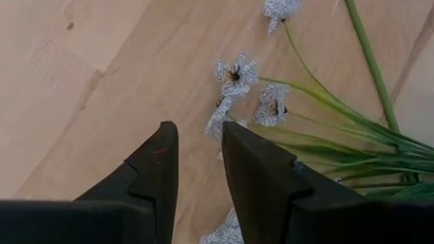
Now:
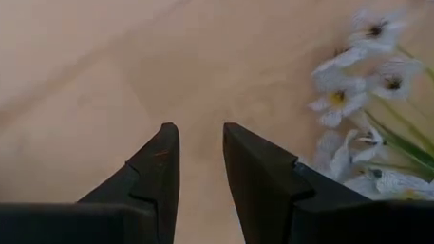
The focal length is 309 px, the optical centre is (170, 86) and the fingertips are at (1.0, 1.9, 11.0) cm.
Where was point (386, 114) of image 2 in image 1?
[283, 135]
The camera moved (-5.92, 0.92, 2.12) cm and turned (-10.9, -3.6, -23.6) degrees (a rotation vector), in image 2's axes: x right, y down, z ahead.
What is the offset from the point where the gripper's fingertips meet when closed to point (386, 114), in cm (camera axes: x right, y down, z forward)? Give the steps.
In image 1: (283, 135)
Lens distortion: small
Corrected for the turn = (283, 135) rotated by (10.9, 3.6, 23.6) degrees = (284, 123)
Parallax in x = 284 - 386 = -102 px
Pixels from centre = 284 - 170 = 114 px
Depth = (focal length * move right - pixels from centre * move ahead) / parallax = (309 * (-5.92) - 114 * 2.12) / (-102) = (-1829.28 - 241.68) / (-102) = -2070.96 / (-102) = 20.3 cm
Right of the camera ~ 14.4 cm
Down from the camera ~ 1.8 cm
Offset = (right, down, depth) - fingertips = (14.4, 1.8, 20.3) - (1.0, 1.9, 11.0) = (13.4, -0.1, 9.3) cm
Between the fingers? no
